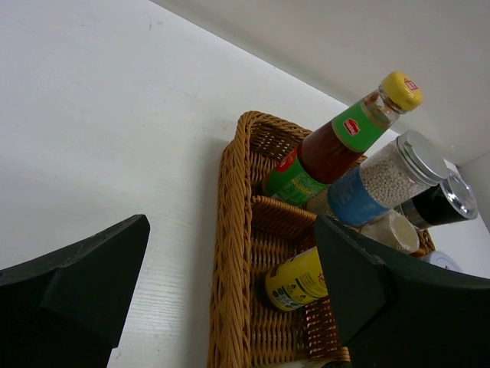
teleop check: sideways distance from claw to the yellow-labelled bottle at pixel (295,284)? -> Right by 2.0 in
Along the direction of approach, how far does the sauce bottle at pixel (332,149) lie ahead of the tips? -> 4.5 in
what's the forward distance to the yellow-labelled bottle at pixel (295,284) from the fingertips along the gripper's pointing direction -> 0.6 in
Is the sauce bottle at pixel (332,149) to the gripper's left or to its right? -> Right
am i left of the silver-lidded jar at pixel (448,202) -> Yes
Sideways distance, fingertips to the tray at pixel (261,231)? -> Right by 1.2 in
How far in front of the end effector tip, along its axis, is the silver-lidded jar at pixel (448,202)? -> 4.0 in
